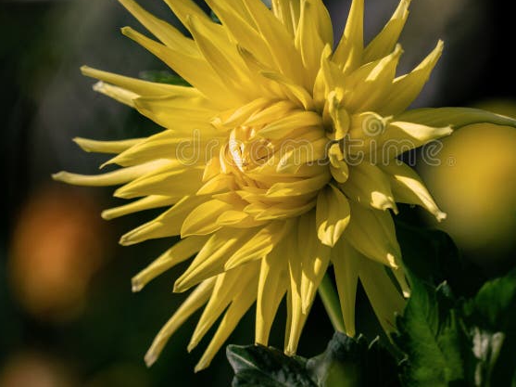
Looking through the camera, the yellow petal @ (460, 118) is about 13 inches away.
Going straight from the spot at pixel (291, 239) to the green stem @ (332, 303) covers 1 inch.
The green stem appears at a camera distance of 14 inches.
The depth of the spot at pixel (243, 223) is 14 inches.
The spot at pixel (199, 104) has a depth from the camera of 14 inches.
By my estimate, the spot at pixel (291, 239) is 14 inches from the camera.
